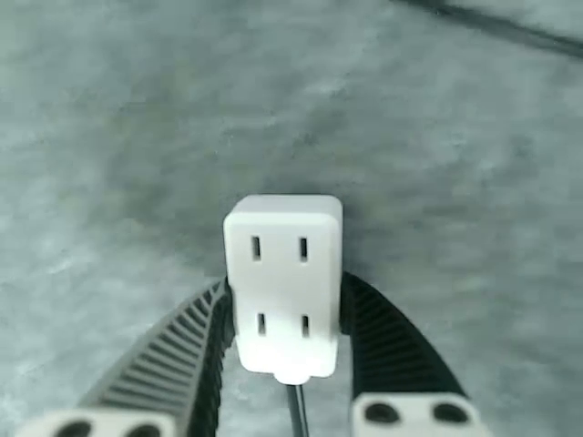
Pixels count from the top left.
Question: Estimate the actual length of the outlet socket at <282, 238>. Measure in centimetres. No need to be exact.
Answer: 5 cm

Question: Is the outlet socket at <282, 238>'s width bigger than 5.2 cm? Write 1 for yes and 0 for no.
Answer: 0

